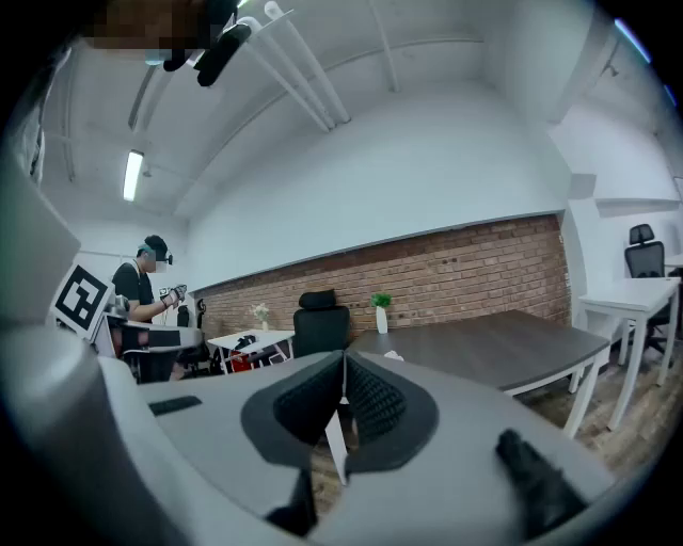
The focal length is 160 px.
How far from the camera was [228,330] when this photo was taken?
2151 millimetres

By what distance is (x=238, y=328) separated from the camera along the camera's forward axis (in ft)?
6.667

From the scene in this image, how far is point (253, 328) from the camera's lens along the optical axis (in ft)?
6.183

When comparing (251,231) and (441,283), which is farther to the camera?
(251,231)

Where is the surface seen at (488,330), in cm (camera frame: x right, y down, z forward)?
(81.3, 31.9, 69.1)

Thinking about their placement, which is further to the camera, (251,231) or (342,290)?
(251,231)

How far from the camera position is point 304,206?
1472 mm

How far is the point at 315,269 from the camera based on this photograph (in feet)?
5.028

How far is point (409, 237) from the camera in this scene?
3.697 ft

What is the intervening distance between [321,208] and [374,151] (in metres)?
0.699

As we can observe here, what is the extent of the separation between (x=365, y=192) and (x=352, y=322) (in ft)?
3.595

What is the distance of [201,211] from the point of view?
2.705 m

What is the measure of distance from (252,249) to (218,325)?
5.596ft

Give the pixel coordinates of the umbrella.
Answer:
(392,355)

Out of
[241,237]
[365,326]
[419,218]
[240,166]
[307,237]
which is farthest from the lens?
[240,166]

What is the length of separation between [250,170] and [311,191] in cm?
138.7

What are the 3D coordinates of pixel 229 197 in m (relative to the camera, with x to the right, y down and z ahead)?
(-1.805, -1.208, 2.136)

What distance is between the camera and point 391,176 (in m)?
1.147
